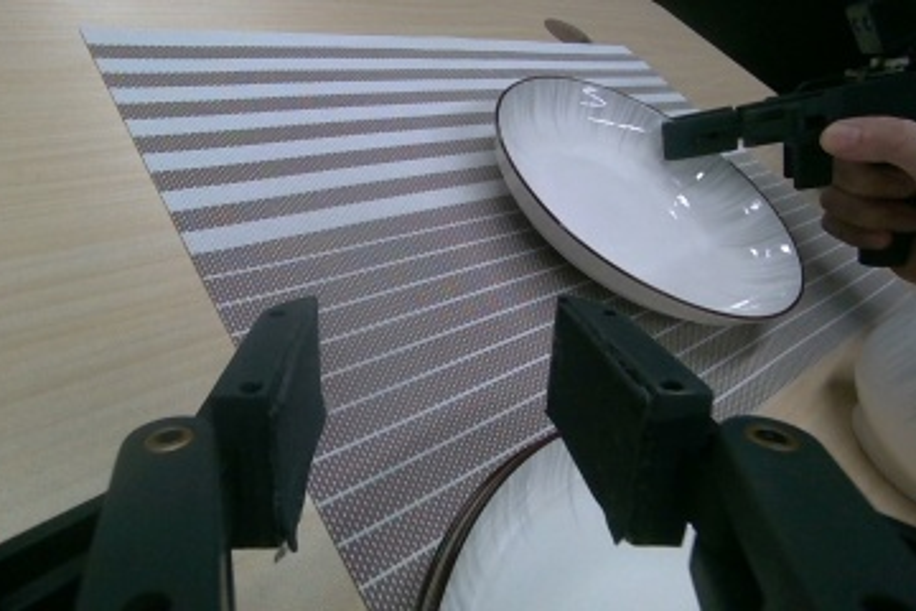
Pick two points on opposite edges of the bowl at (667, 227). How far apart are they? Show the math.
Physical size ≈ 17.3 cm
Edges: (499, 102), (785, 311)
Size in the image = √((785 - 499)² + (311 - 102)²) = 354 px
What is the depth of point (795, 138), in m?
0.298
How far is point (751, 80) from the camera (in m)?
0.578
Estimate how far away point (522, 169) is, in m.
0.297
